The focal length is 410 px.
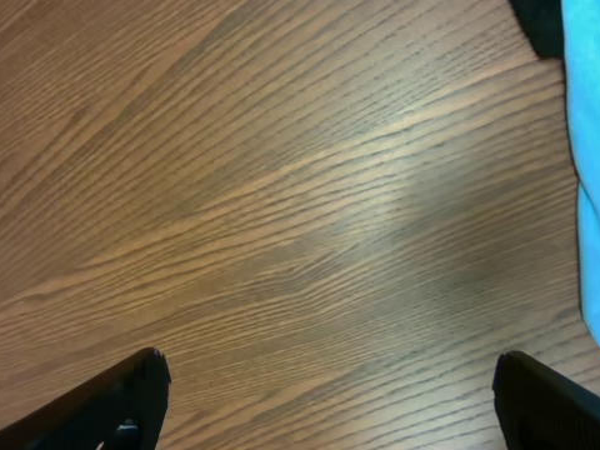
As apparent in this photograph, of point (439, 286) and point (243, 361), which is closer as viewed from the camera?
point (439, 286)

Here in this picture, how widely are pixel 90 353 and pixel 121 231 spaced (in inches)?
5.11

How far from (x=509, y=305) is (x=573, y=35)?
0.571 ft

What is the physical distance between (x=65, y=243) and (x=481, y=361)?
0.373 meters

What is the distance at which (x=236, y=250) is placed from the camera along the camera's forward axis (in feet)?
1.095

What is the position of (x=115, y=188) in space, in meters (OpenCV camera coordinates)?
(-0.158, -0.032, 0.362)

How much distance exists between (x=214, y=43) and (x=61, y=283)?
0.266 m

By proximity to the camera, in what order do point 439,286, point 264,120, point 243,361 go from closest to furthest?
point 439,286 < point 264,120 < point 243,361

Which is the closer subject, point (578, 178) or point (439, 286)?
point (578, 178)

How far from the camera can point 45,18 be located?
35.8 cm

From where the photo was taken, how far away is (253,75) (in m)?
0.306

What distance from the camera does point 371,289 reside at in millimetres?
302

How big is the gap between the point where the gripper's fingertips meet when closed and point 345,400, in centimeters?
25.5

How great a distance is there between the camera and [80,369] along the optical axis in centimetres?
41.0

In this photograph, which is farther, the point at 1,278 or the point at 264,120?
the point at 1,278

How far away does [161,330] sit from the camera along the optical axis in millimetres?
371

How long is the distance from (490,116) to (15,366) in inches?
19.84

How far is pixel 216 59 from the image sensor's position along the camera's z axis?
31.3cm

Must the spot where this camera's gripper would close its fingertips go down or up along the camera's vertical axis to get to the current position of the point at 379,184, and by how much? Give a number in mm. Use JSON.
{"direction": "up", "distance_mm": 64}

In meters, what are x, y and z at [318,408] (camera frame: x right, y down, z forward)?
(0.016, 0.151, 0.333)

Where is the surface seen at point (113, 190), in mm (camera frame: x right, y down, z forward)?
(-161, -30, 364)

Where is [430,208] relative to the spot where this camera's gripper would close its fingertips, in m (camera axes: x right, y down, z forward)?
(0.085, -0.046, 0.184)

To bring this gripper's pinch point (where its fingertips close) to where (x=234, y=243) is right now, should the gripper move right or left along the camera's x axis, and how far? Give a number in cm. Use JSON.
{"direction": "left", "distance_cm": 5.9}

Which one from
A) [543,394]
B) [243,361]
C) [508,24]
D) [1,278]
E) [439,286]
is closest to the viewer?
[543,394]

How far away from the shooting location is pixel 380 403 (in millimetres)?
314

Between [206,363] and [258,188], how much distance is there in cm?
16.3

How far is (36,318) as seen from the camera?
418mm
